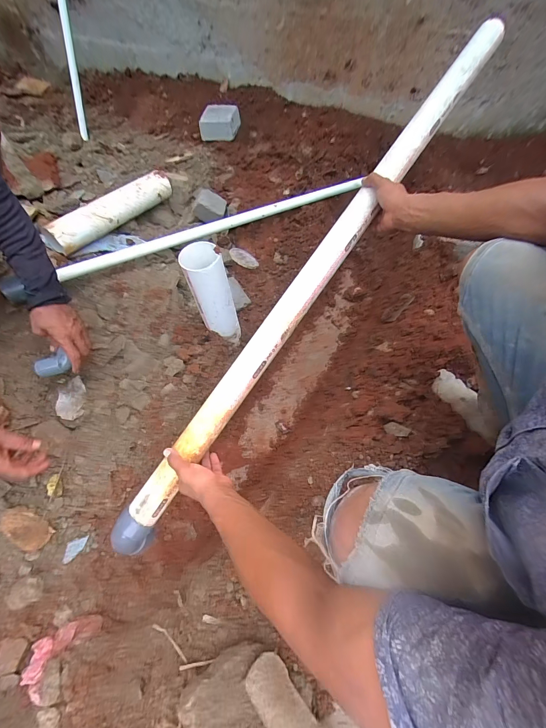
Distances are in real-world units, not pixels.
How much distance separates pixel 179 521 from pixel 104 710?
349 millimetres

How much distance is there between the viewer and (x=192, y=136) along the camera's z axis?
4.872ft

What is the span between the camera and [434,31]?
47.08 inches

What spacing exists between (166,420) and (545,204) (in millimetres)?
813

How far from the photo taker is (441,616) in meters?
0.19

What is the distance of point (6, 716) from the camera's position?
55.2cm

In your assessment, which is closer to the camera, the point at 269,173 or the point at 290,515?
the point at 290,515

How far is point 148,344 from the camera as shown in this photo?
0.77 metres

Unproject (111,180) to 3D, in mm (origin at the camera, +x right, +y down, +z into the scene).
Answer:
(-616, -698, 1137)

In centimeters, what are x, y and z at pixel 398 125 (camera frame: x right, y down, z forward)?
(62.7, -119.3, 150.1)

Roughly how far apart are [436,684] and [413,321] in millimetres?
794

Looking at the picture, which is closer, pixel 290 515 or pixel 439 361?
pixel 290 515

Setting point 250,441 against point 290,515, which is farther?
point 250,441

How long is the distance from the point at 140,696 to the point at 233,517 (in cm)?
35.6

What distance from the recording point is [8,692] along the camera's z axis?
579 millimetres

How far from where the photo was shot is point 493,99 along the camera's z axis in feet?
4.12

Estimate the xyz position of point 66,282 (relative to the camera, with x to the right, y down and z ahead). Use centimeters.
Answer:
(-57.6, -22.6, 83.4)

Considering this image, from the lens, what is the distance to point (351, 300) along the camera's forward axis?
3.878 feet

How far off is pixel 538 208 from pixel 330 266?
1.032 ft

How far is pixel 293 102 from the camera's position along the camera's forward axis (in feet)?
5.38

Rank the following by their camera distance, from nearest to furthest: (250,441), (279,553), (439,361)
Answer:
(279,553), (439,361), (250,441)

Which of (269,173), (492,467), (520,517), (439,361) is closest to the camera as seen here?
(520,517)

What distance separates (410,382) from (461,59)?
2.241ft
